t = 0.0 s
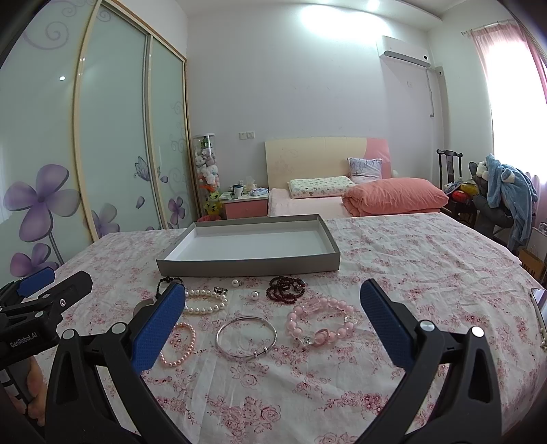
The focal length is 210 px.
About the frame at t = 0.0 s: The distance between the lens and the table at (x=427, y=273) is 0.281 m.
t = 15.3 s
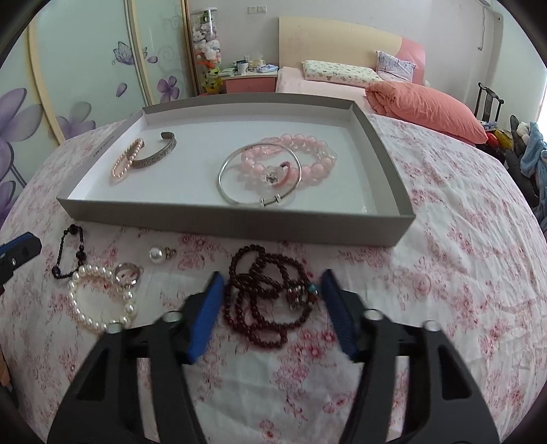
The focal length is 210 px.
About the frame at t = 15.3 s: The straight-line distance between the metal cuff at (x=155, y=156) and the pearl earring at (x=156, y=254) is 0.130 m.
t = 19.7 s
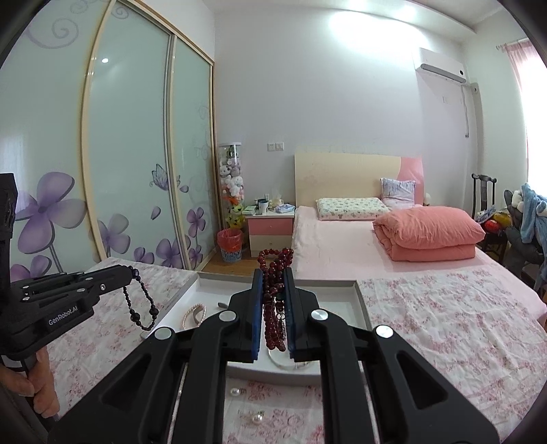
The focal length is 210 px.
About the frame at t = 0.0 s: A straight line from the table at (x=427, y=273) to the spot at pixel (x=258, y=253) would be 0.320 m long.
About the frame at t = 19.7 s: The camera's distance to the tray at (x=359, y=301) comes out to 0.325 m.
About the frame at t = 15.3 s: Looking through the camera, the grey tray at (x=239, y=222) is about 0.126 m away.
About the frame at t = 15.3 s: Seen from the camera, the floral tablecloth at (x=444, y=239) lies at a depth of 0.138 m.
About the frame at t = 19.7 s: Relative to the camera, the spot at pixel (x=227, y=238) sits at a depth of 1.988 m.
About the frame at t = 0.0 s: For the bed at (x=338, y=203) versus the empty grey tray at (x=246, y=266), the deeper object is the bed.
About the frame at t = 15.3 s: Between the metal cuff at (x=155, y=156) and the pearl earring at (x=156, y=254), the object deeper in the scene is the metal cuff.
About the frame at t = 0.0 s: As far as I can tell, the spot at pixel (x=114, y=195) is 1.053 m from the camera.
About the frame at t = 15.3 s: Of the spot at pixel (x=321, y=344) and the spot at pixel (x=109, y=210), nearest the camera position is the spot at pixel (x=321, y=344).
